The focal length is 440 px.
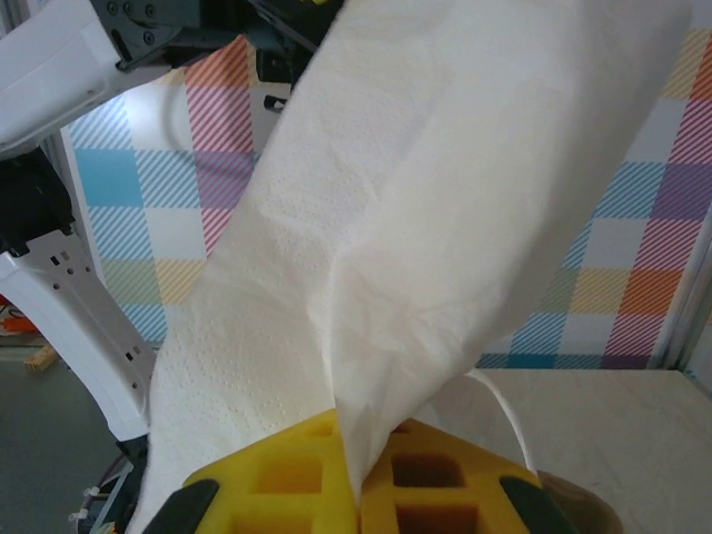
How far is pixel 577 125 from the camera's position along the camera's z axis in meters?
0.075

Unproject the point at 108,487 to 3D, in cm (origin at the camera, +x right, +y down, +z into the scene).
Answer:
(-28.6, 25.9, 51.1)

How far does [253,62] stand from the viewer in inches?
22.96

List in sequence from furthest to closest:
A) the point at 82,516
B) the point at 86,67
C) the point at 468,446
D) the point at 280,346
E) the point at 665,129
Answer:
1. the point at 665,129
2. the point at 82,516
3. the point at 86,67
4. the point at 280,346
5. the point at 468,446

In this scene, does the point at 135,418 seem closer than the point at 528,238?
No

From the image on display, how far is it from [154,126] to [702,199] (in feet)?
2.717

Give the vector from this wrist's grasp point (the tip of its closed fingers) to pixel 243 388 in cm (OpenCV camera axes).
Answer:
(-2.9, -0.4, 2.1)

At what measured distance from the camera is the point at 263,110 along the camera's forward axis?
0.609 m

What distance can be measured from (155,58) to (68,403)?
1.882 feet

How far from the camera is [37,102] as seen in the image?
287 millimetres

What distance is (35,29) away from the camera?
265 mm

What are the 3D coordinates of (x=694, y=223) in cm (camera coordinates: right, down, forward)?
(54.3, -7.2, 68.3)

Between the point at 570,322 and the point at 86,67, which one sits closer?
the point at 86,67

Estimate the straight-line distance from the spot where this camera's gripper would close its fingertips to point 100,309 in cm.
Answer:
37.2

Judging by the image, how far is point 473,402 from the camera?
2.150ft

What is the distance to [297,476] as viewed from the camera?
7.2cm

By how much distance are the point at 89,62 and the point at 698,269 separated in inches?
33.99

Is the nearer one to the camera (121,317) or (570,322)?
(121,317)

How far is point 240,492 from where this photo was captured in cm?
6.0

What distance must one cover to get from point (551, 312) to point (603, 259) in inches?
4.72

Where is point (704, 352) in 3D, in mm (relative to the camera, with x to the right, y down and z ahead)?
(594, 140, 727)

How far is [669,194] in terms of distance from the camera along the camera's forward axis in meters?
0.662

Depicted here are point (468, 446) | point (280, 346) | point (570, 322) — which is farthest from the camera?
point (570, 322)

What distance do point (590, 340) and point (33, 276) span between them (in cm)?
82.1

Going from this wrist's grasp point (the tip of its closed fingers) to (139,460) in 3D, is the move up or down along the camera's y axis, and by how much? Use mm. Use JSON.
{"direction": "down", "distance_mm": 145}

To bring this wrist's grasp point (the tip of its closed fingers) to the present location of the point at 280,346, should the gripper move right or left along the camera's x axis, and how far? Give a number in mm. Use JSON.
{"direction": "left", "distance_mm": 20}

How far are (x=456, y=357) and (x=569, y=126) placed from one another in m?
0.045
